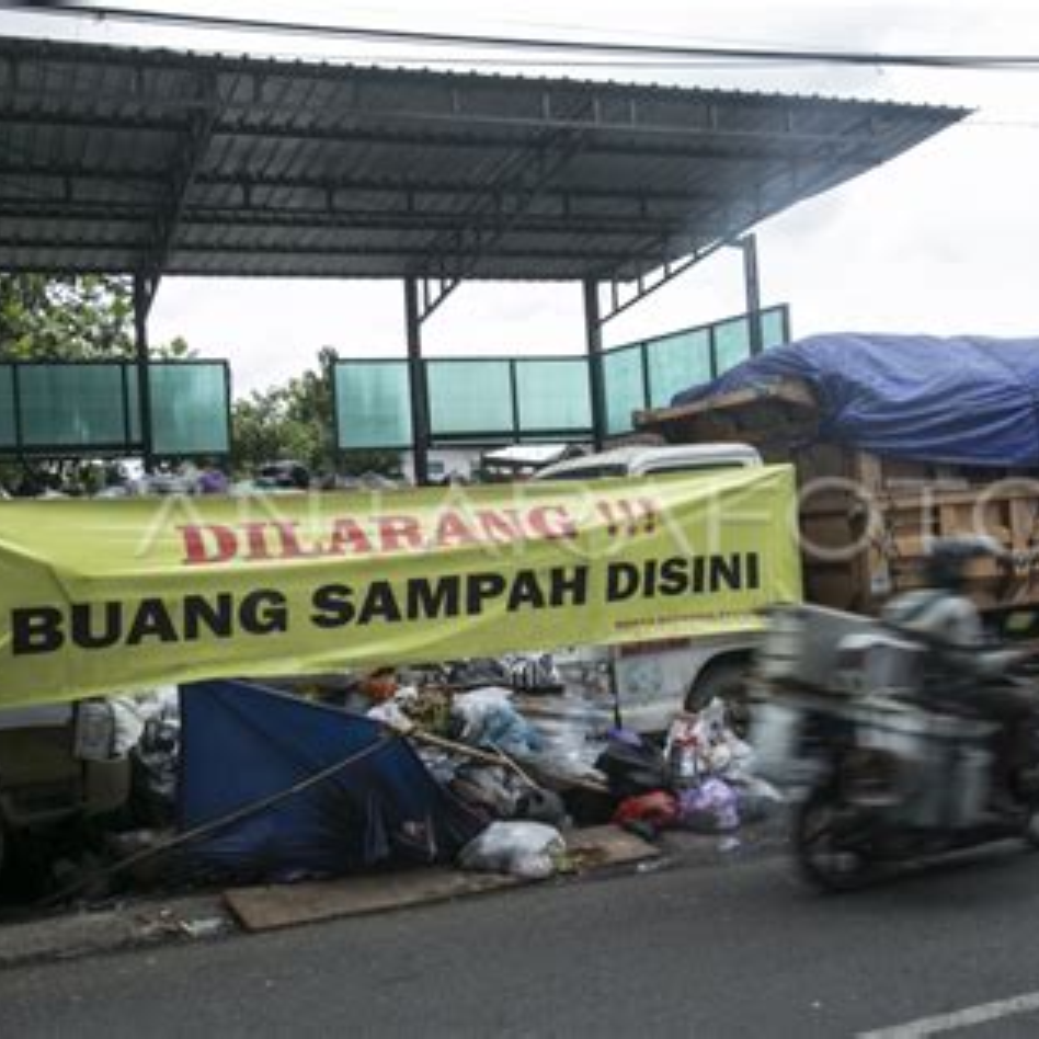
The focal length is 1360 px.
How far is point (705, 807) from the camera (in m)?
7.719
